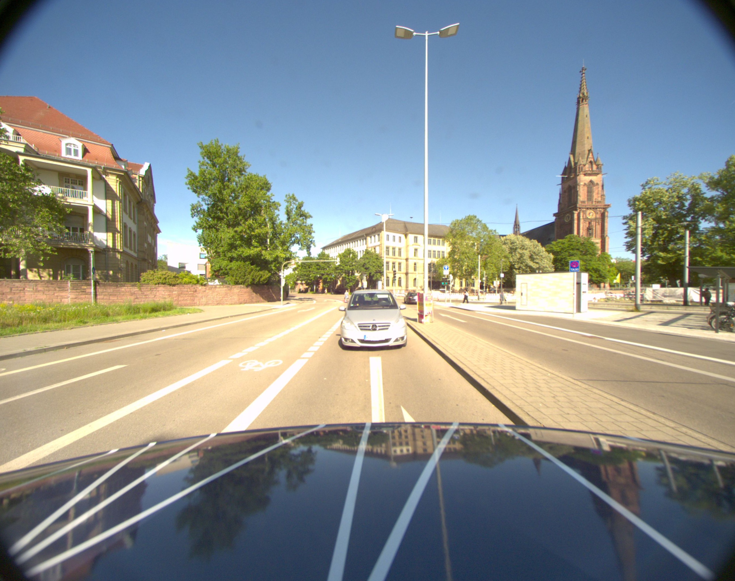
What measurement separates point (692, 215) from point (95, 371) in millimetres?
67575

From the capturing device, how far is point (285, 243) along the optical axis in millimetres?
37445

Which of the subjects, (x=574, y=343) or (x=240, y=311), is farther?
(x=240, y=311)

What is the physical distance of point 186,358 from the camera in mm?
6877

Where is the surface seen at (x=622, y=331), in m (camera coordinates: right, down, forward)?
(10.25, 1.55, 10.44)

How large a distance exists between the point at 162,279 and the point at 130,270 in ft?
54.6

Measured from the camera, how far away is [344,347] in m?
6.46

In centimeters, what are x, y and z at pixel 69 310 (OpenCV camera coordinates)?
(-1471, 83, 1270)

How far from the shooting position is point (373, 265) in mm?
67008

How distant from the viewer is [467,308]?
2248cm

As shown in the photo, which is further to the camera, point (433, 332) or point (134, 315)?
point (134, 315)

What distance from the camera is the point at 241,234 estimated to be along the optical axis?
31826 mm

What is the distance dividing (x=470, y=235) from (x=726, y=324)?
56.9m

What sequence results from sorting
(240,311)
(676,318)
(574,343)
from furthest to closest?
1. (240,311)
2. (676,318)
3. (574,343)

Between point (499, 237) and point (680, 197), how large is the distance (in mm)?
28174

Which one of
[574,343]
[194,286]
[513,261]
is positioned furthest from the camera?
[513,261]

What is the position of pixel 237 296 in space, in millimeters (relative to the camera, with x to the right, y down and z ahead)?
(-15267, 390, 29925)

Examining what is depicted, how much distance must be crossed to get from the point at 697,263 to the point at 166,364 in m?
62.8

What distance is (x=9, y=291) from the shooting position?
57.6 feet

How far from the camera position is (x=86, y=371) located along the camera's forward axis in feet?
19.5

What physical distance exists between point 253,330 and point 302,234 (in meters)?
24.9

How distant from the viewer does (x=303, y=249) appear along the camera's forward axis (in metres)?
34.4

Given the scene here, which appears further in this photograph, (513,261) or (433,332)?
(513,261)
